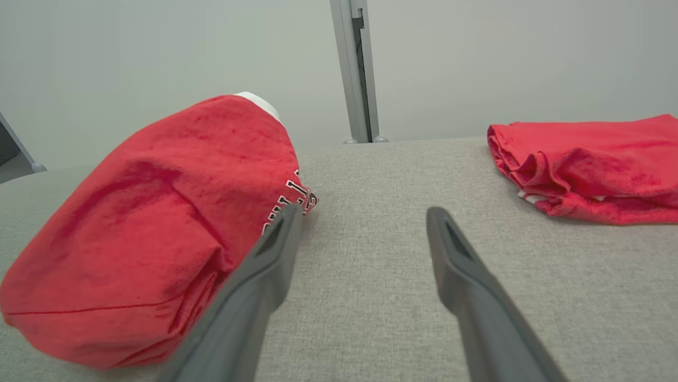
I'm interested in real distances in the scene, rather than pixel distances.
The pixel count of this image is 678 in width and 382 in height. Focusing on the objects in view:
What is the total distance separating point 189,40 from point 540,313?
2.517 feet

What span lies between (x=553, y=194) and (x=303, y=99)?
0.567m

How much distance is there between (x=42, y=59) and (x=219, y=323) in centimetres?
104.8

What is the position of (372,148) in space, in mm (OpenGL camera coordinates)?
(44, 54, -411)

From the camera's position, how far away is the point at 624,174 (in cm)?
21.2

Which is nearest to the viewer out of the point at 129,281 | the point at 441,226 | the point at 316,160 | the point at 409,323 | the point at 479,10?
the point at 441,226

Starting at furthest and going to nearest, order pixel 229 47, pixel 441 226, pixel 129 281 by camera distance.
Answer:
pixel 229 47
pixel 129 281
pixel 441 226

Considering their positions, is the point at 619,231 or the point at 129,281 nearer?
the point at 129,281

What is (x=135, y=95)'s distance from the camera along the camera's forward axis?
78.9cm

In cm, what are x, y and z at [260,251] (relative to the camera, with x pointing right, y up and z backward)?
(-2.1, -1.6, -8.8)

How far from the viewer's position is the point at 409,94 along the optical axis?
65.5cm

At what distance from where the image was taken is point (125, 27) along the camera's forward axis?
700mm

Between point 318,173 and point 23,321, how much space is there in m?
0.254

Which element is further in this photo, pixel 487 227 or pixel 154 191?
pixel 487 227

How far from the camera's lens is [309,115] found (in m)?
0.720

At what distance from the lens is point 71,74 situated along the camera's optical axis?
79.4cm

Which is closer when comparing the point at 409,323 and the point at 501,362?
the point at 501,362

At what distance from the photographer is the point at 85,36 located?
2.396 ft

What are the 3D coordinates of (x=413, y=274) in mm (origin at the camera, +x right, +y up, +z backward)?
(51, -57, -213)

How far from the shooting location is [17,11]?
731 mm

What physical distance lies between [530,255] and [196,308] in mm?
214

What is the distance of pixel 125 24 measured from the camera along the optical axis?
697mm

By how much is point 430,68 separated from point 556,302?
1.765 ft
